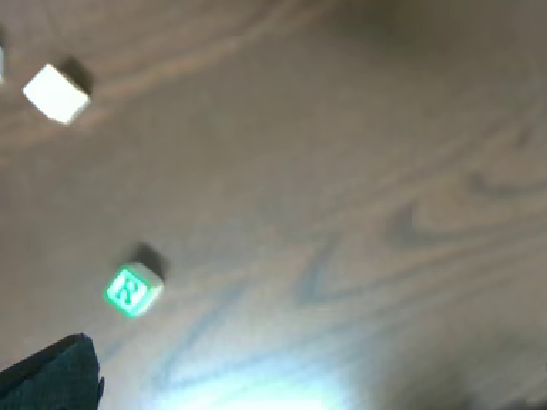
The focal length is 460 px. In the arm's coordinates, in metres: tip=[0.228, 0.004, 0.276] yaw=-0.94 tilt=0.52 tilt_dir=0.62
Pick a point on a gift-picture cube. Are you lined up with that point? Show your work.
Gift-picture cube: at (131, 292)
Spot straight below the gripper: (315, 272)
Error right in the image: about -0.140 m
Error up in the image: about -0.014 m
Image right, in the arm's axes = (cos(yaw), sin(yaw)) = (cos(-0.94), sin(-0.94)) = (0.590, -0.808)
Image up, in the arm's axes = (-sin(yaw), cos(yaw)) = (0.808, 0.590)
Move = error right * image right + error up * image up = -0.140 * (0.590, -0.808) + (-0.014) * (0.808, 0.590) = (-0.094, 0.105) m
New position = tip + move = (0.228, 0.004) + (-0.094, 0.105) = (0.134, 0.109) m
Length of the move = sqrt((-0.094)^2 + 0.105^2) = 0.141 m
Lined up (within 0.02 m)? 0.141 >= 0.02, so no
